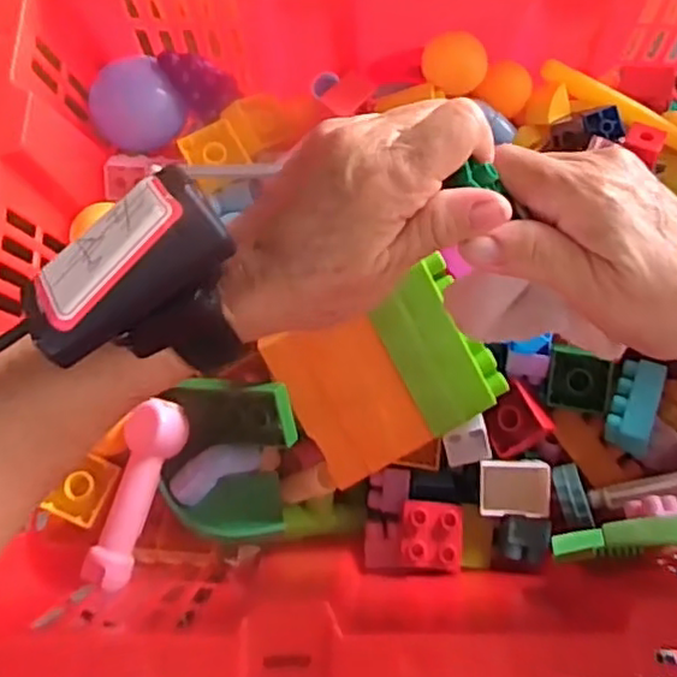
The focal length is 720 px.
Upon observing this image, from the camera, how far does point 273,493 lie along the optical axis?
40.2cm

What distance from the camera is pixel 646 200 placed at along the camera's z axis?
0.260 m

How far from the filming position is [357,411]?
37.2 cm

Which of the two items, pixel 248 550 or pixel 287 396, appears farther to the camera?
pixel 248 550

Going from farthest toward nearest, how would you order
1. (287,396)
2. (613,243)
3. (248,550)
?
(248,550) > (287,396) > (613,243)

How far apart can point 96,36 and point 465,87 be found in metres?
0.220

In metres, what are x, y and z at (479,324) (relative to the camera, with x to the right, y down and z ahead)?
(0.060, -0.008, 0.307)

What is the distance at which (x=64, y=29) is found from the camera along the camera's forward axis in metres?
0.396

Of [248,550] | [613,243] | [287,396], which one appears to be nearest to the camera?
[613,243]

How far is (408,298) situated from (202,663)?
0.585ft

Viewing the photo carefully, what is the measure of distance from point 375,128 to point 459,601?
25.1 centimetres

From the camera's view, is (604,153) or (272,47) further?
(272,47)

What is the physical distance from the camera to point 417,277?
362mm

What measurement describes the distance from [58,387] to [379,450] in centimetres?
17.1

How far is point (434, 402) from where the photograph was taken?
14.89 inches

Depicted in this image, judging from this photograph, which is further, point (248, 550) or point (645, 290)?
point (248, 550)

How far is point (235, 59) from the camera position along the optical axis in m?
0.436

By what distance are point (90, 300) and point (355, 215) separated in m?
0.092

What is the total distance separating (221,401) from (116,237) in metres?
0.162

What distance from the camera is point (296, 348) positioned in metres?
0.364

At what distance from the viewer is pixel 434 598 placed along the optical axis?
392 millimetres

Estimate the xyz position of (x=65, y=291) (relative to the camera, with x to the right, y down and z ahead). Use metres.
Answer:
(-0.088, -0.017, 0.237)

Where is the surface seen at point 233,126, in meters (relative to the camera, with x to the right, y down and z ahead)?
(-0.061, -0.125, 0.411)
